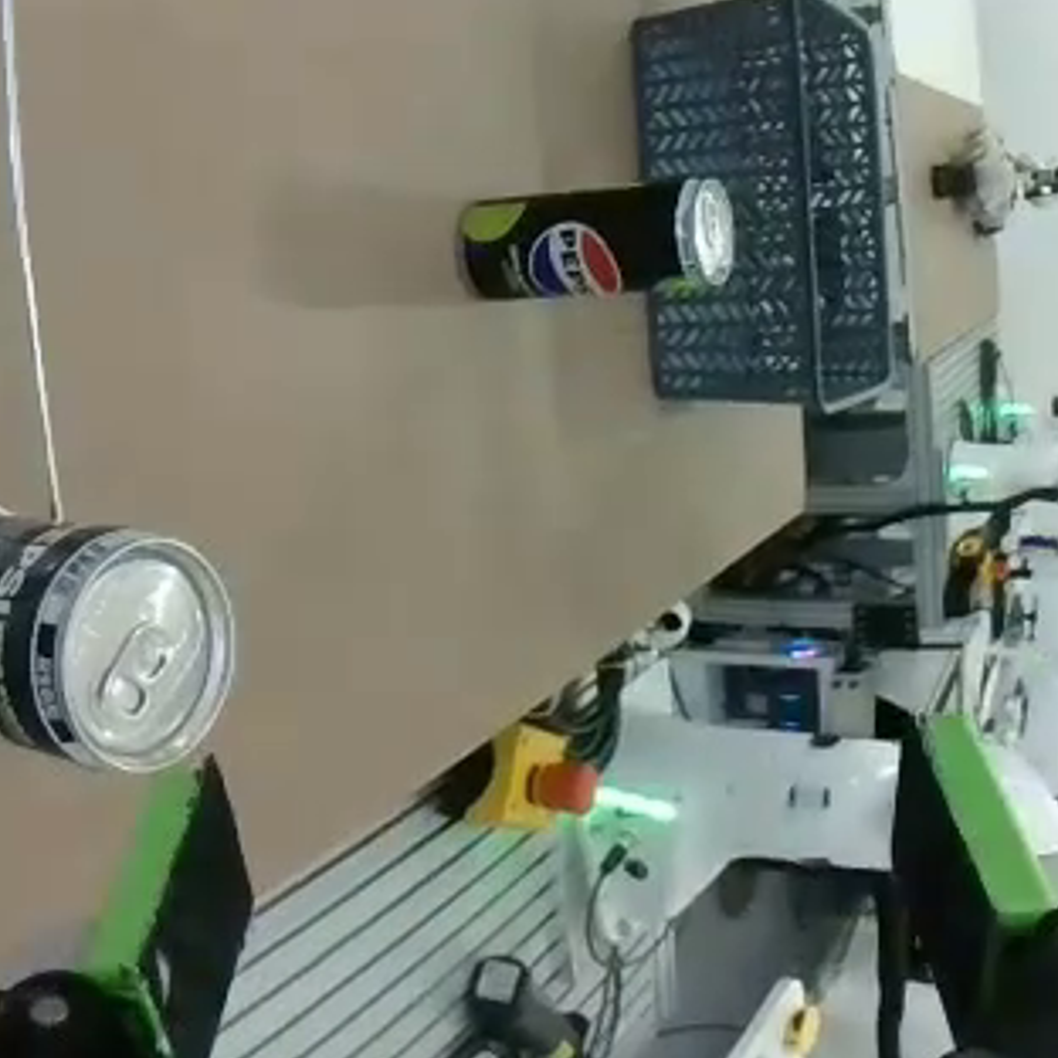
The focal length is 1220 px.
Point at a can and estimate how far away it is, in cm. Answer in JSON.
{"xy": [662, 232], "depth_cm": 58.8}
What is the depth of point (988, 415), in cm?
315.5
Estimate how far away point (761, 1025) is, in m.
1.199
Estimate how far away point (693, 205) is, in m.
0.591
